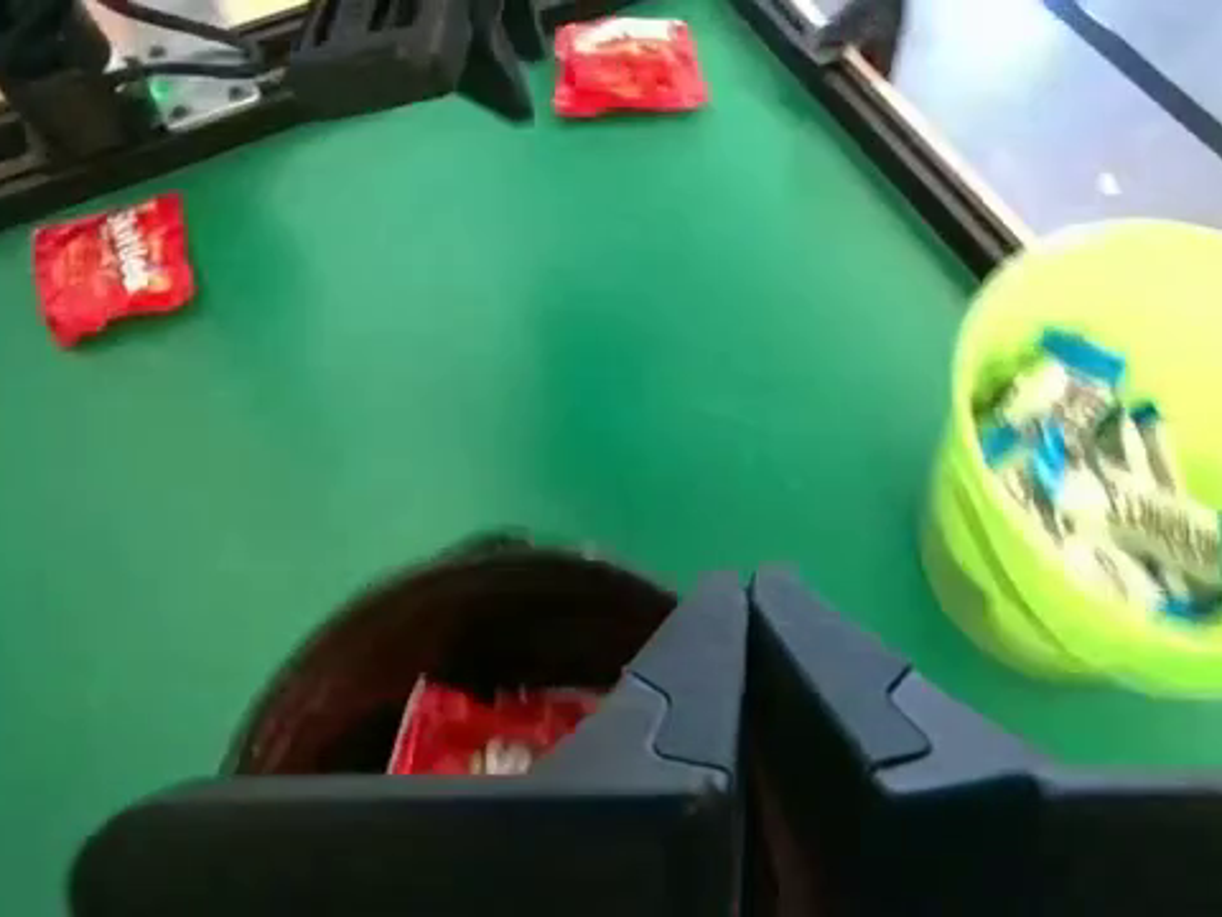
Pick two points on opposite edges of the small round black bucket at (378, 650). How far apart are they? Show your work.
Real size: about 10.8 cm
Opposite edges: (237, 725), (639, 577)
Size in pixels = sqrt((639 - 237)^2 + (725 - 577)^2) = 428 px
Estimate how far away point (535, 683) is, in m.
0.30
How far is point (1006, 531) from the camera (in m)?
0.23
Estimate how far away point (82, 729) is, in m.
0.32
